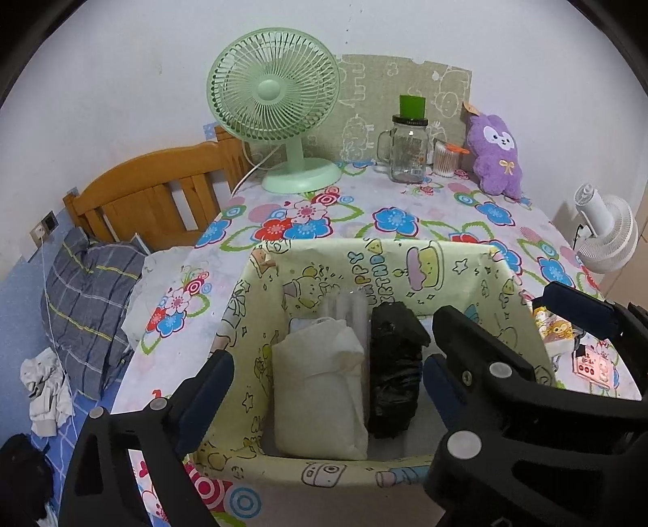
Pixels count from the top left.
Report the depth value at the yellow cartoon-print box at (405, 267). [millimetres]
184
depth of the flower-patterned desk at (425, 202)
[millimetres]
411
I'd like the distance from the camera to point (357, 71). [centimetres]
40.9
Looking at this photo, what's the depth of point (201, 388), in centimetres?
7.7
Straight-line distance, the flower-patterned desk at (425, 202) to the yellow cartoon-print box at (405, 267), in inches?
11.4
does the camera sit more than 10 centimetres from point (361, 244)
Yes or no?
Yes.
